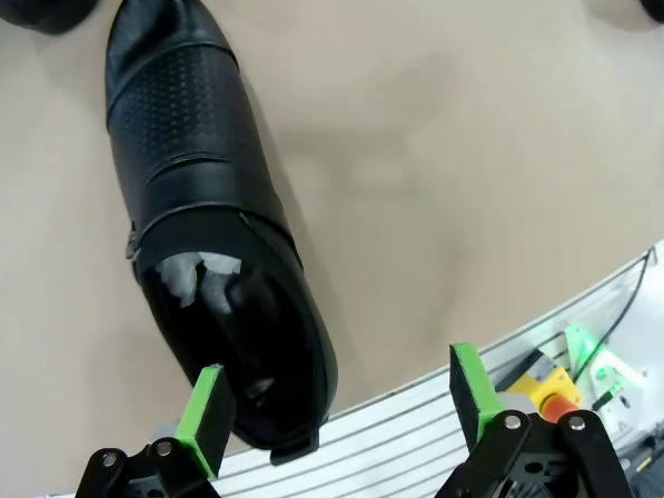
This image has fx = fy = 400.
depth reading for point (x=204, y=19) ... 0.19 m
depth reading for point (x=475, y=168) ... 0.25 m
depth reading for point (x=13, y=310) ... 0.23 m
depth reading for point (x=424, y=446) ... 0.45 m
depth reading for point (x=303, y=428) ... 0.17 m
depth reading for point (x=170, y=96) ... 0.17 m
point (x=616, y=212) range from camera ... 0.27 m
